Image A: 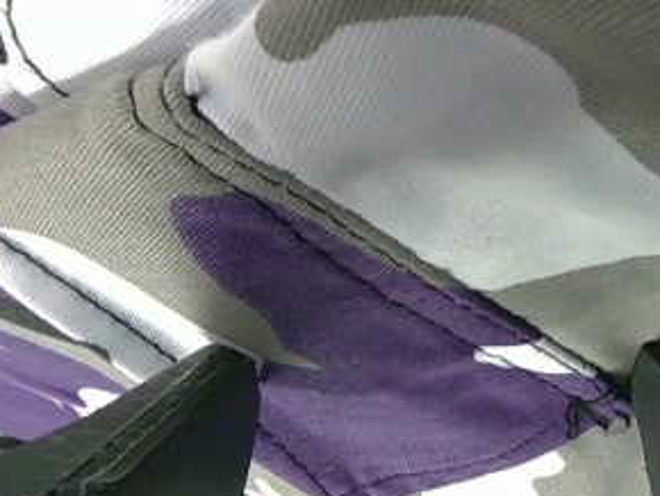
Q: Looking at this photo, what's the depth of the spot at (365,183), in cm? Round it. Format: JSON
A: {"answer_cm": 10}
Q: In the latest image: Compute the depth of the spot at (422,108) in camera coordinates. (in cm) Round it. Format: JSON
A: {"answer_cm": 8}
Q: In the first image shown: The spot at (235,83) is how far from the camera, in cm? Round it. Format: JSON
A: {"answer_cm": 9}
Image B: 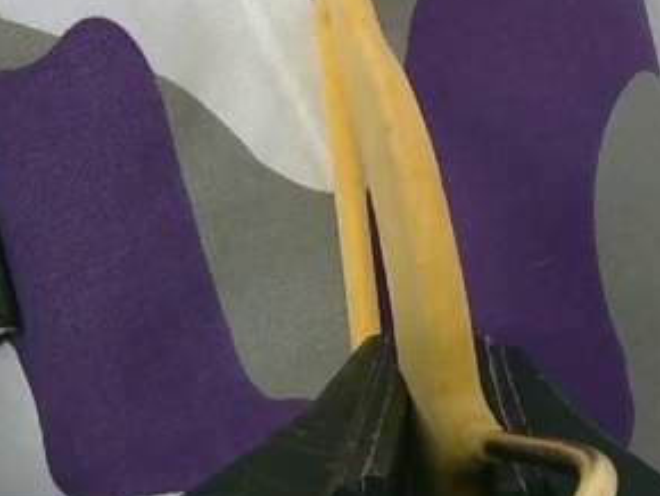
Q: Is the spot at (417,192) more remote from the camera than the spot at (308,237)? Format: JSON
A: {"answer": false}
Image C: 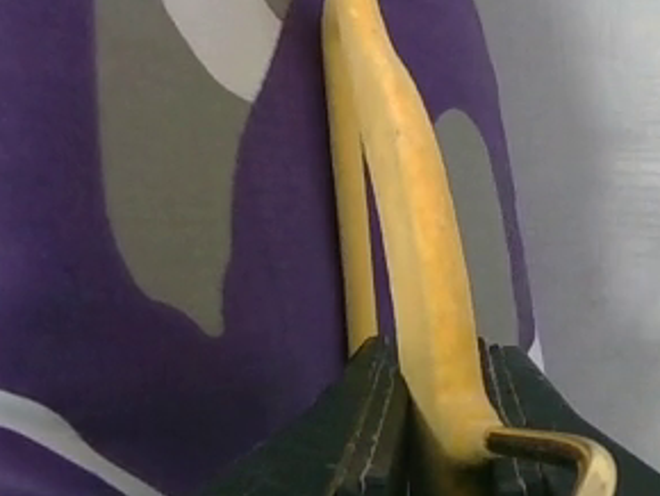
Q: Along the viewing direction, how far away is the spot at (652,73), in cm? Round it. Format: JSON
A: {"answer_cm": 28}
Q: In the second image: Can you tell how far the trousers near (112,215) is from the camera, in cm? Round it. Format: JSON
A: {"answer_cm": 17}
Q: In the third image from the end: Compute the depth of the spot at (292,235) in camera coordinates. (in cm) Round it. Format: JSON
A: {"answer_cm": 11}
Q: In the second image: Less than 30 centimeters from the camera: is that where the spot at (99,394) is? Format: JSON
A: {"answer": true}
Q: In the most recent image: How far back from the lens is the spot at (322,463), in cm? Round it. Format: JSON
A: {"answer_cm": 9}
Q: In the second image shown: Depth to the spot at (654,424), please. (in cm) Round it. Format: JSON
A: {"answer_cm": 17}
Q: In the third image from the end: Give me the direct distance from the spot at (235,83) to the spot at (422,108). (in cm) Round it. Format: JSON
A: {"answer_cm": 2}
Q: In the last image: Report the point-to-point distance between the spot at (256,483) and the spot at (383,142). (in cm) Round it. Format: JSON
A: {"answer_cm": 6}
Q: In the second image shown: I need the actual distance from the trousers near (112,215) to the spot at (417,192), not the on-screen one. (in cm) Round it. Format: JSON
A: {"answer_cm": 7}
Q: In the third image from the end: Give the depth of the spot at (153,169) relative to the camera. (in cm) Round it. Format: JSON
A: {"answer_cm": 11}
